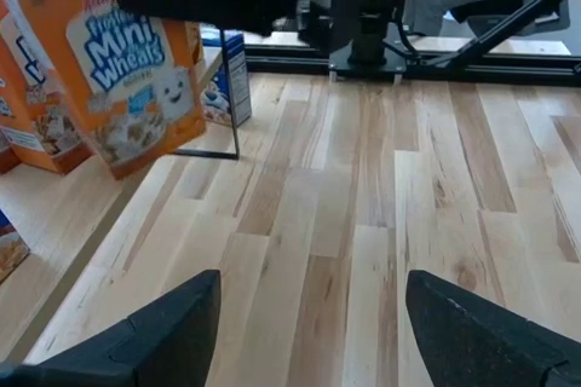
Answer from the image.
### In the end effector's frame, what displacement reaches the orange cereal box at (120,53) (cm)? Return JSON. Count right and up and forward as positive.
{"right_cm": -9.8, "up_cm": 6.9, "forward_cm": 12.9}

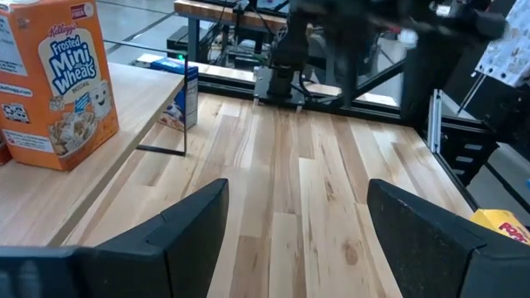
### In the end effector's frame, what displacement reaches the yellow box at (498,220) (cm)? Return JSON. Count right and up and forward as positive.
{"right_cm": 22.7, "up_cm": -12.4, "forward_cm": 15.8}

